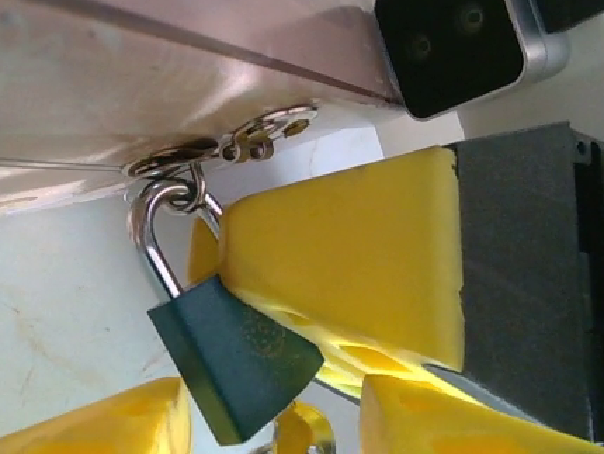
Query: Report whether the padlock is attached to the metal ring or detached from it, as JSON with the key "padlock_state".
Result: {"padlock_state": "attached"}
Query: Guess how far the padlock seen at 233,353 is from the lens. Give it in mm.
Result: About 91 millimeters.
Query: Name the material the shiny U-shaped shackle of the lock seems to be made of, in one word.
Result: Metal
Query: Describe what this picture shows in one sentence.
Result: A dark green padlock hangs from a metal ring on a shiny, pinkish metallic object, with yellow gripper parts around it and a pale surface behind.
